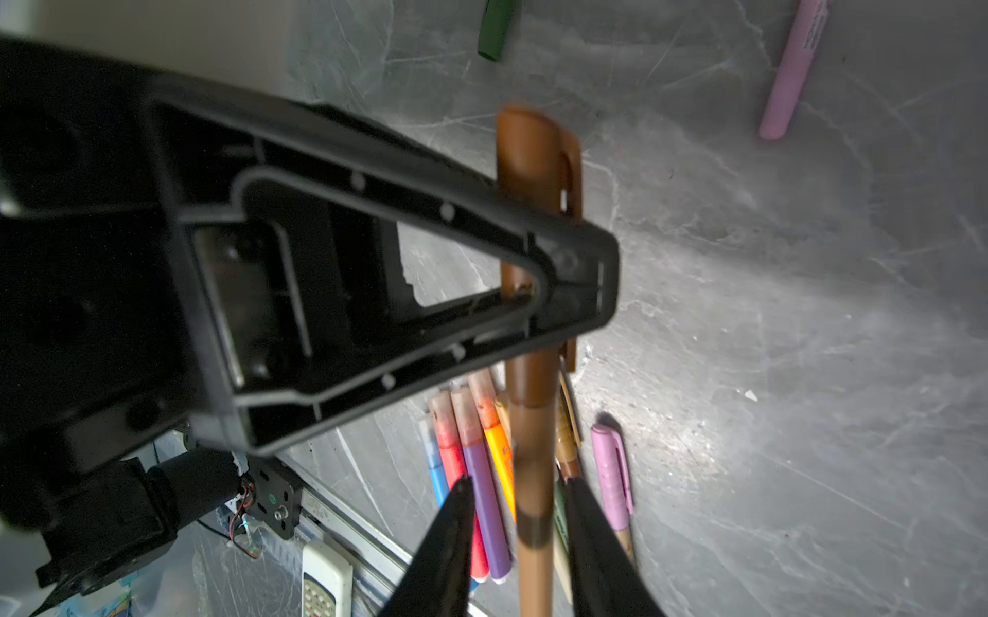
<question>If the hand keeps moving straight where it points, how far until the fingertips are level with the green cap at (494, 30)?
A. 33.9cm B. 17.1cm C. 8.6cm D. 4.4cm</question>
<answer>B</answer>
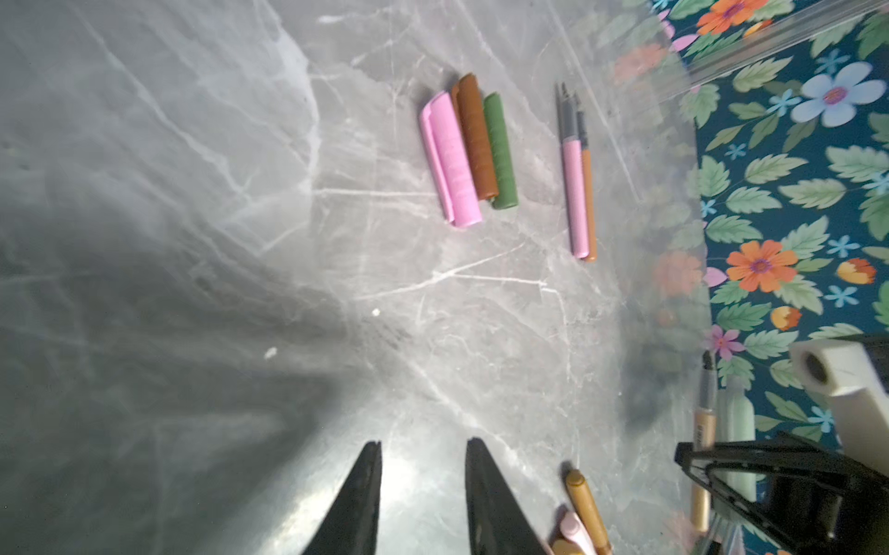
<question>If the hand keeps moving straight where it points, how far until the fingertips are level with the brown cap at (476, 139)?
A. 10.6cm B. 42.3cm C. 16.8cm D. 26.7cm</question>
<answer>A</answer>
